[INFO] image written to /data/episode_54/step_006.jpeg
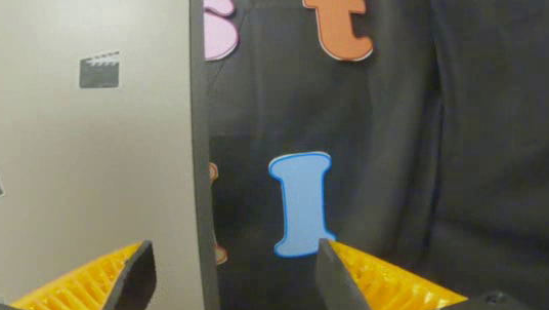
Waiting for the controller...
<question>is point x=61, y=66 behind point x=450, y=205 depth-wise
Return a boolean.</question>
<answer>false</answer>
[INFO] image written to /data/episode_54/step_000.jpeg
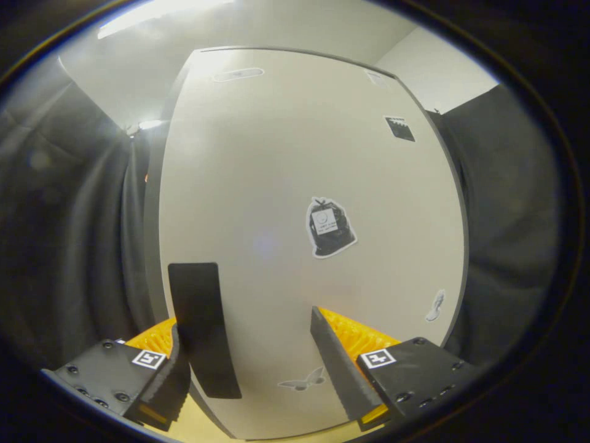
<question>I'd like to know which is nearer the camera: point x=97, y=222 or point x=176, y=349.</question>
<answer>point x=176, y=349</answer>
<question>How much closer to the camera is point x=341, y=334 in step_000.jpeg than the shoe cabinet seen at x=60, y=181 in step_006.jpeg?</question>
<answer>17.6 centimeters</answer>
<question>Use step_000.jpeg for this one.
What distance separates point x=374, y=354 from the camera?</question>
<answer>6.9 centimeters</answer>
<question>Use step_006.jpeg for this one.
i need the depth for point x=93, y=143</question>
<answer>29.7 centimeters</answer>
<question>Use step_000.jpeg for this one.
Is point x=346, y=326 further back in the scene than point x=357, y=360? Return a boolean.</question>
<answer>true</answer>
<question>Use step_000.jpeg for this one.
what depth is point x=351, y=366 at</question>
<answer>6.7 centimeters</answer>
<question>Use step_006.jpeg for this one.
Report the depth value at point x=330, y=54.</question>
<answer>85.9 centimeters</answer>
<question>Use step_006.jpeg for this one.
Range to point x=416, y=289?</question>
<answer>10.5 centimeters</answer>
